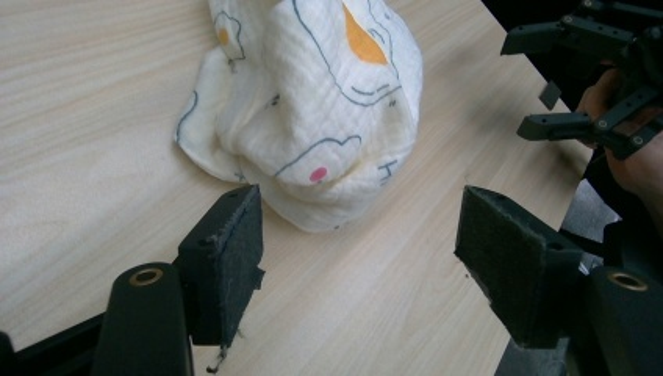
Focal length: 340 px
### Is distance camera to the cloth at [313, 101] smaller than 30 cm?
a. No
b. Yes
b.

### How much distance lies between the cloth at [313, 101] and the point at [288, 65], point to point?
a. 3.4 cm
b. 1.6 cm
b.

### Which is further into the scene, the point at [158, 187] or the point at [288, 65]?
a. the point at [288, 65]
b. the point at [158, 187]
b.

### From the camera's point of view, which is nearer: the point at [307, 357] or the point at [304, 154]?
a. the point at [304, 154]
b. the point at [307, 357]
a.

### how far past the point at [554, 326] is the point at [149, 235], depth-wise
a. 2.5 cm
b. 6.2 cm
c. 9.8 cm
d. 3.9 cm
c.

### Compute the depth of the point at [430, 207] in camera coordinates.
a. 16.1 cm
b. 25.8 cm
b.

